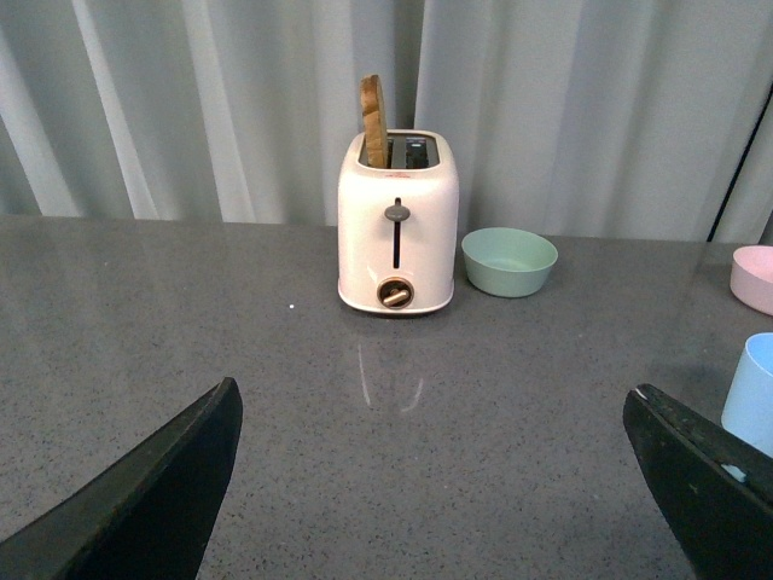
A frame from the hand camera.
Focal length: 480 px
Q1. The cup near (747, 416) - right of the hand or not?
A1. Yep.

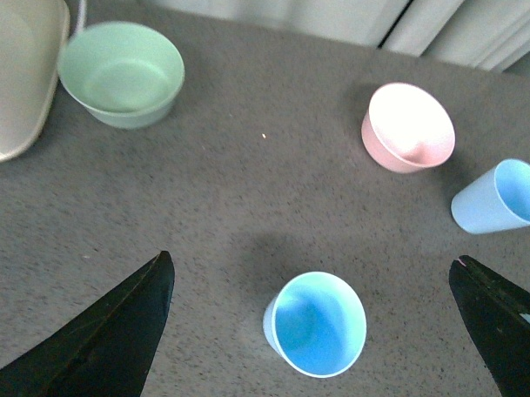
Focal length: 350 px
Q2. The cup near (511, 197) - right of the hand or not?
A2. Yep.

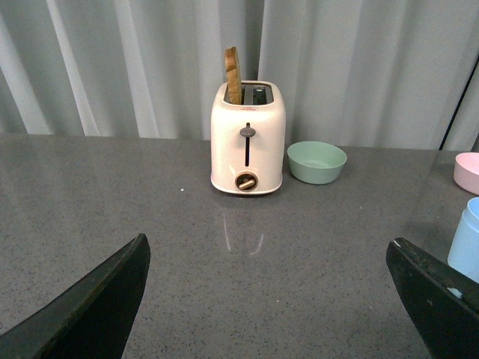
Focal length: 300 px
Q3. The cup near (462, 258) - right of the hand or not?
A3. Yep.

